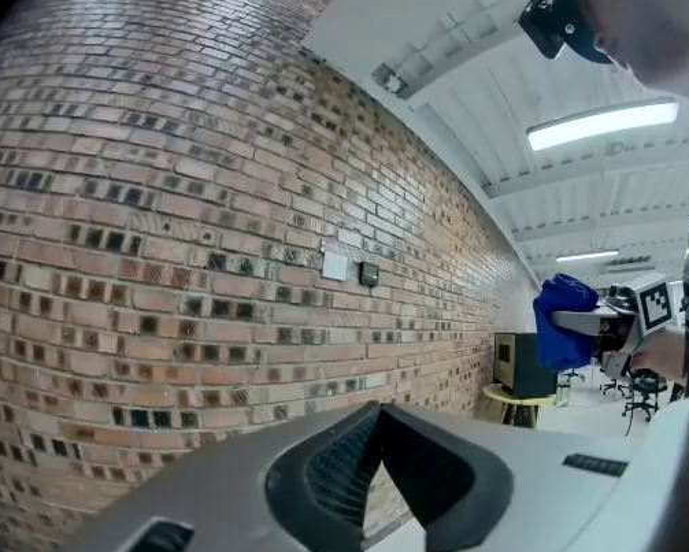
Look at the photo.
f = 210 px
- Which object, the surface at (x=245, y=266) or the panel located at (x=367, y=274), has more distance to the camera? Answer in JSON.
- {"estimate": "panel located at (x=367, y=274)"}
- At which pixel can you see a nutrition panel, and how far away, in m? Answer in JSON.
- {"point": null, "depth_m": null}
